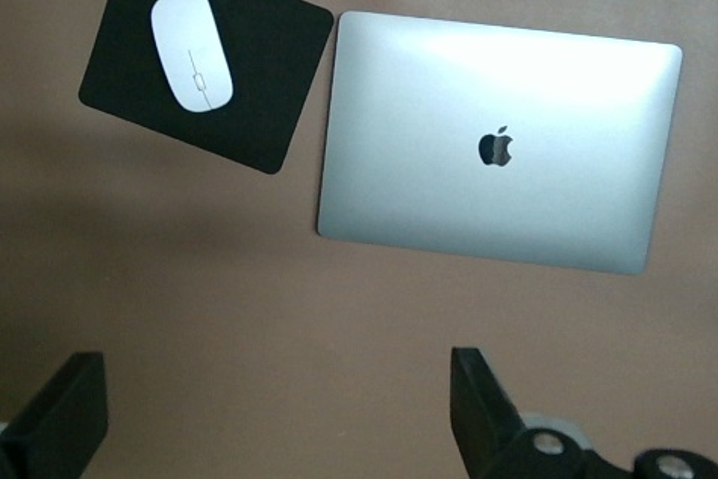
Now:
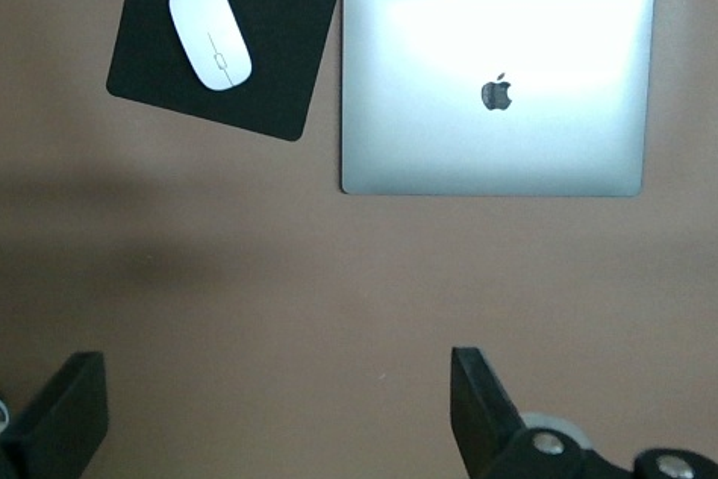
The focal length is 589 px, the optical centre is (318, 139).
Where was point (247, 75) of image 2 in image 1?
[227, 99]
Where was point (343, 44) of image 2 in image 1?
[333, 77]
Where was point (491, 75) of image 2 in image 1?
[492, 127]
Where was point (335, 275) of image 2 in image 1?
[302, 321]
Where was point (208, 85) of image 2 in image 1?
[185, 106]
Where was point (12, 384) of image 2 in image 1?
out of view
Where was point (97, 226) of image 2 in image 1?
[56, 241]
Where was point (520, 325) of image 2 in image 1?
hidden
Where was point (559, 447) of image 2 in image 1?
on the gripper
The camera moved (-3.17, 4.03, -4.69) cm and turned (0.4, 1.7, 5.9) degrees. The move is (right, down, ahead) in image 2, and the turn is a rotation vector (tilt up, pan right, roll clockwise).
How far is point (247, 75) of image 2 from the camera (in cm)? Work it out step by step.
In image 1: (227, 99)
Lens distortion: small
Corrected for the turn = (227, 99) rotated by (-0.4, -1.7, -5.9) degrees = (206, 113)
Disparity in x = 206 − 247 = -41 px
Pixels from centre = 206 − 318 = -112 px
Depth = (focal length × move right − pixels from centre × move ahead) / disparity = (589 × (-3.17) − (-112) × (-4.69)) / (-41) = (-1867.13 − 525.28) / (-41) = -2392.41 / (-41) = 58.4 cm
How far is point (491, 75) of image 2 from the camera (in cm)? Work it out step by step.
In image 1: (492, 127)
Lens distortion: small
Corrected for the turn = (492, 127) rotated by (-0.4, -1.7, -5.9) degrees = (471, 114)
Disparity in y = 114 − 75 = 39 px
Pixels from centre = 114 − 139 = -25 px
Depth = (focal length × move down − pixels from centre × move ahead) / disparity = (589 × 4.03 − (-25) × (-4.69)) / 39 = (2373.67 − 117.25) / 39 = 2256.42 / 39 = 57.9 cm
